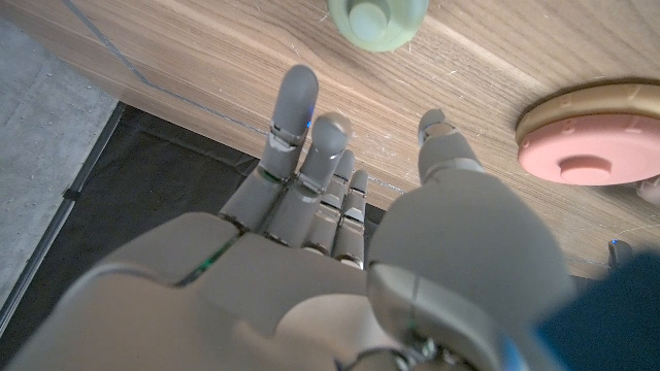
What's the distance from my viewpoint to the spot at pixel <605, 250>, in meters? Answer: 0.438 m
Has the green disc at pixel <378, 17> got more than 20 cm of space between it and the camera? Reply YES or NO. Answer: NO
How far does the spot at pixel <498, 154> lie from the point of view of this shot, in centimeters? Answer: 26.6 cm
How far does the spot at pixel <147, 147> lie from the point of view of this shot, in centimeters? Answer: 66.5 cm
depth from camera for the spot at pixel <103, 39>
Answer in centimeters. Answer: 34.0 cm
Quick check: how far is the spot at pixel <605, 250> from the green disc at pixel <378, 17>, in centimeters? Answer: 61.0 cm
